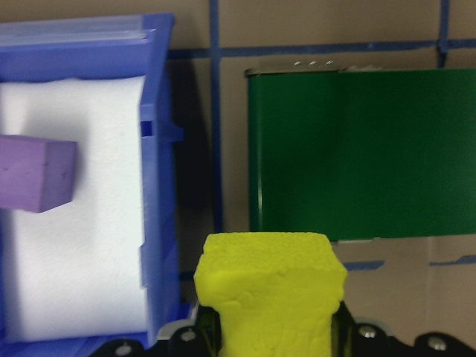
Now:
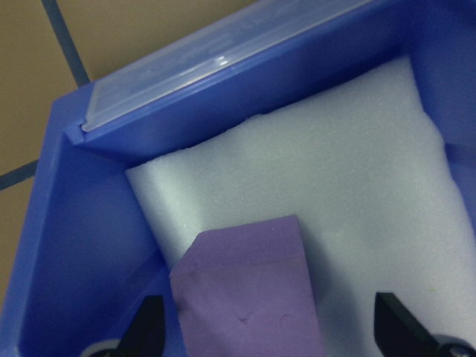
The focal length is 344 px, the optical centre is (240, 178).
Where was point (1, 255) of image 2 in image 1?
out of view
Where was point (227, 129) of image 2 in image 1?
[52, 81]
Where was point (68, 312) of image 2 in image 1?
out of view
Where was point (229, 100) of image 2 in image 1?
[49, 62]
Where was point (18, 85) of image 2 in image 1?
out of view
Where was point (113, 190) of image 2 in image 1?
out of view
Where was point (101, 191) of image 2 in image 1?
out of view
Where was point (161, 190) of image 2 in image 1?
[1, 103]
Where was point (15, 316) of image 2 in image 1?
out of view
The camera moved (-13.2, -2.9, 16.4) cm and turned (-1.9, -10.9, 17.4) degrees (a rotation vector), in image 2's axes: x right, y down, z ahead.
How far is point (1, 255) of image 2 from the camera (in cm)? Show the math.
Same point in image 1: out of view, so can't triangulate
Depth by eye: about 26.7 cm
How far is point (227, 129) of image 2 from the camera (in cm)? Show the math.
Same point in image 1: (52, 81)
Lens distortion: small
Without the rotation = (52, 81) rotated by (1.9, 10.9, -17.4) degrees = (108, 124)
Disparity in x = 108 - 227 = -119 px
Pixels from centre = 108 - 240 = -132 px
Depth = (focal length * move right - pixels from centre * move ahead) / disparity = (344 * (-13.2) - (-132) * 16.4) / (-119) = (-4540.8 - (-2164.8)) / (-119) = -2376 / (-119) = 20.0 cm
